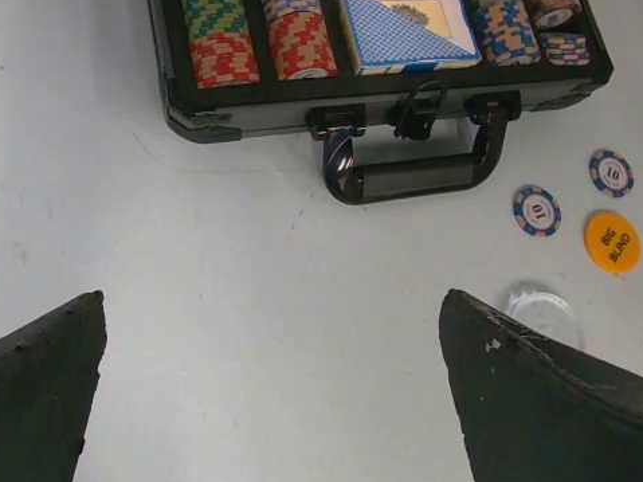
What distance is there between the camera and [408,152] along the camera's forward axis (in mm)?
432

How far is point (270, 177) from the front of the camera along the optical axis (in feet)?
1.31

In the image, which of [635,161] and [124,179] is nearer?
[124,179]

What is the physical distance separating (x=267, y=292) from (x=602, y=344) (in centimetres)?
25.6

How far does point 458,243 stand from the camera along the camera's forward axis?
43.0cm

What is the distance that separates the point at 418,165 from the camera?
411 mm

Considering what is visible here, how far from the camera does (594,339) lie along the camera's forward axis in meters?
0.44

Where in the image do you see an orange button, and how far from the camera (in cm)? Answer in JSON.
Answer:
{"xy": [612, 239], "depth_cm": 47.1}

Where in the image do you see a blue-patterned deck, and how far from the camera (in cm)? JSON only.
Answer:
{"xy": [404, 24], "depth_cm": 38.8}

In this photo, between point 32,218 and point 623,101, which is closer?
point 32,218

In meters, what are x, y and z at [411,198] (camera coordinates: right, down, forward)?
(0.064, -0.032, 0.428)

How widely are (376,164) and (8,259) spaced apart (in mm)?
245

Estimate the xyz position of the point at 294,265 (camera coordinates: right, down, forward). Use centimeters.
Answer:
(-1.9, 1.6, 38.8)

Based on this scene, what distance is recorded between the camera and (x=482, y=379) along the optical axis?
0.397ft

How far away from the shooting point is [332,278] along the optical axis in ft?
1.29

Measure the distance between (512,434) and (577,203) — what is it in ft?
1.33

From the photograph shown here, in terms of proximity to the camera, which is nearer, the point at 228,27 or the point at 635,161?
the point at 228,27

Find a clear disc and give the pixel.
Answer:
(541, 310)

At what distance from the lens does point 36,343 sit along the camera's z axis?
0.338 ft

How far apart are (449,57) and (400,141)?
2.73 inches

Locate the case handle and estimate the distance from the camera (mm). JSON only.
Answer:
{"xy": [402, 168], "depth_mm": 406}
